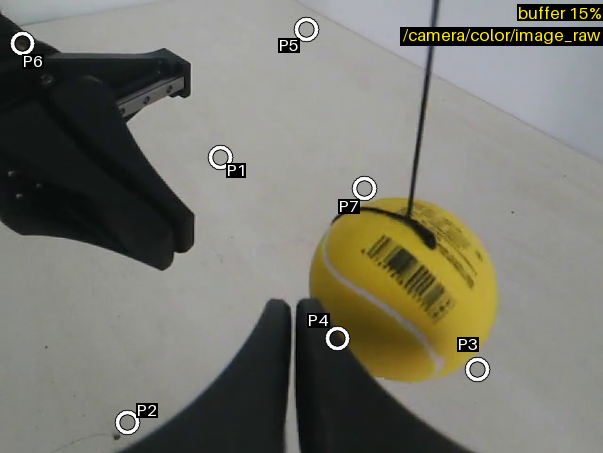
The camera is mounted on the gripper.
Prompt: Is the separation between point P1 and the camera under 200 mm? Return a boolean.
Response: false

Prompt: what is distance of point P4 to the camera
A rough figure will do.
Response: Maybe 94 mm.

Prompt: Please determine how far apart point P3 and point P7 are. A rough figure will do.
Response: It comes to 195 mm.

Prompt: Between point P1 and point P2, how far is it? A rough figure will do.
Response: Roughly 267 mm.

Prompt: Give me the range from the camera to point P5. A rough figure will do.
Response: It's about 767 mm away.

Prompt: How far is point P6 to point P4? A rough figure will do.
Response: approx 156 mm

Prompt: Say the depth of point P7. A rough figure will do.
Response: That's 442 mm.

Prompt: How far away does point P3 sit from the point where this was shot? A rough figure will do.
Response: It's 299 mm away.

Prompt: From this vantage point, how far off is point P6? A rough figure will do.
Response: 168 mm or so.

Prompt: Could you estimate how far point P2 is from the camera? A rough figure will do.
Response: The depth is 264 mm.

